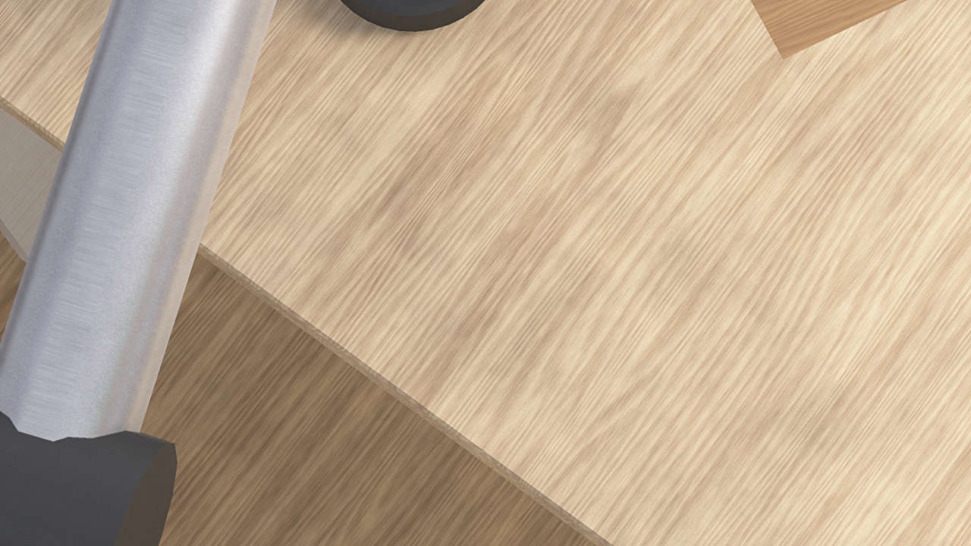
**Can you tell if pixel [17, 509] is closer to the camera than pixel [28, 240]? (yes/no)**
yes

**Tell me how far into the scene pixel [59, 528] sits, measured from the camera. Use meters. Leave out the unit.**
1.12

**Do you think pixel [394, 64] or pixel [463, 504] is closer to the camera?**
pixel [394, 64]

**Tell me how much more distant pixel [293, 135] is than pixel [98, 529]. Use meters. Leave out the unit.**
0.55

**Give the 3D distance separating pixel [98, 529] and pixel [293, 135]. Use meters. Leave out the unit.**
0.58

